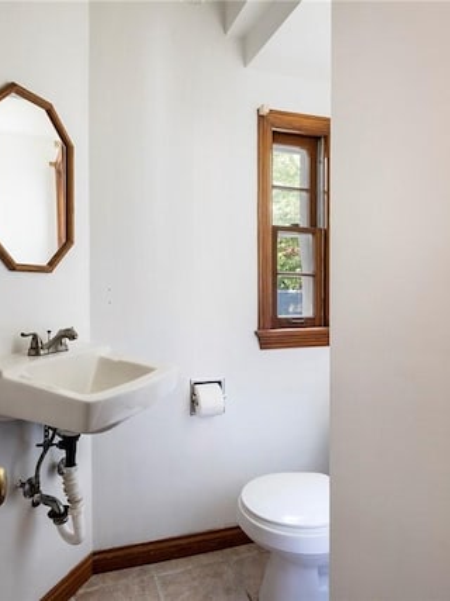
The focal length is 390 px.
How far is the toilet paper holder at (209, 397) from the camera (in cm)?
179.3
